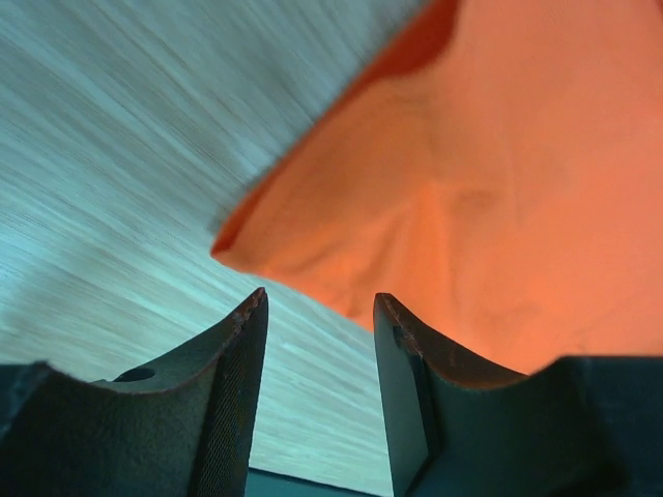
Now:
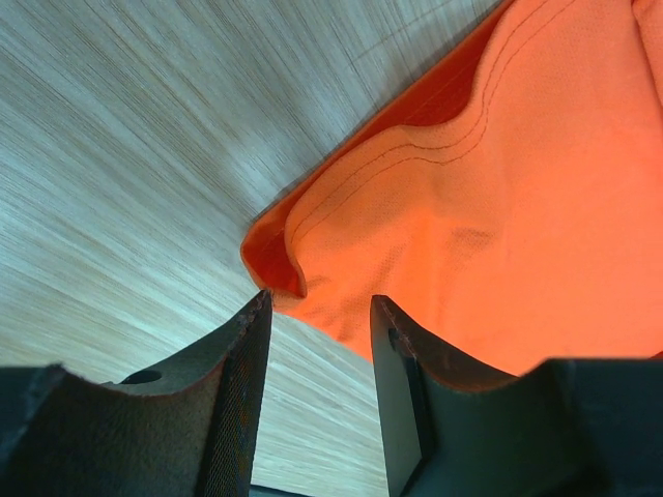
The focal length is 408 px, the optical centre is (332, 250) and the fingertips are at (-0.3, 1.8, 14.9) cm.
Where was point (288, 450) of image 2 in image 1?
[312, 438]
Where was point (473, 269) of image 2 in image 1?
[482, 235]
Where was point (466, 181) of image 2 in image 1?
[463, 133]
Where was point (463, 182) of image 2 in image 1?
[460, 134]
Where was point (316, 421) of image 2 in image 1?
[337, 407]
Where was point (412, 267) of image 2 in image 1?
[419, 235]
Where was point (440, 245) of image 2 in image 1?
[444, 210]
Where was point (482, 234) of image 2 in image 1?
[487, 194]
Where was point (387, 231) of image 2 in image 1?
[386, 198]
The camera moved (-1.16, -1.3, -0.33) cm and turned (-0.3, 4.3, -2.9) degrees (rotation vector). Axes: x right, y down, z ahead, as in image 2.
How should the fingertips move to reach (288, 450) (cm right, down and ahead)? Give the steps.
Match in image 1: (312, 438)
Lens distortion: small
With the camera's turn undone = (312, 438) rotated by (0.3, -4.3, 2.9) degrees = (272, 435)
Disparity in x = 272 - 288 = -16 px
Pixels from centre = 272 - 332 = -60 px
Depth = (focal length * move right - pixels from centre * move ahead) / disparity = (408 * (-1.16) - (-60) * (-0.33)) / (-16) = (-473.28 - 19.8) / (-16) = -493.08 / (-16) = 30.8 cm
Right of the camera = (x - centre x) * depth / focal length = (288 - 332) * 30.8 / 408 = -3.3 cm
Down from the camera = (y - centre y) * depth / focal length = (450 - 250) * 30.8 / 408 = 15.1 cm
From the fingertips = (right, down, depth) - fingertips = (-3.3, 15.1, 30.8) - (-0.3, 1.8, 14.9) = (-3.0, 13.3, 15.9) cm
Would closing now pinch that exact spot? no
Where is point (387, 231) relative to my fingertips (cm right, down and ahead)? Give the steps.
Match in image 1: (386, 198)
Lens distortion: small
With the camera's turn undone = (386, 198) rotated by (0.3, -4.3, 2.9) degrees = (358, 198)
Disparity in y = 198 - 231 = -33 px
Pixels from centre = 198 - 250 = -52 px
Depth = (focal length * move down - pixels from centre * move ahead) / disparity = (408 * (-1.3) - (-52) * (-0.33)) / (-33) = (-530.4 - 17.16) / (-33) = -547.56 / (-33) = 16.6 cm
Right of the camera = (x - centre x) * depth / focal length = (387 - 332) * 16.6 / 408 = 2.2 cm
Down from the camera = (y - centre y) * depth / focal length = (231 - 250) * 16.6 / 408 = -0.8 cm
From the fingertips = (right, down, depth) - fingertips = (2.2, -0.8, 16.6) - (-0.3, 1.8, 14.9) = (2.5, -2.6, 1.7) cm
Would closing now pinch that exact spot? no
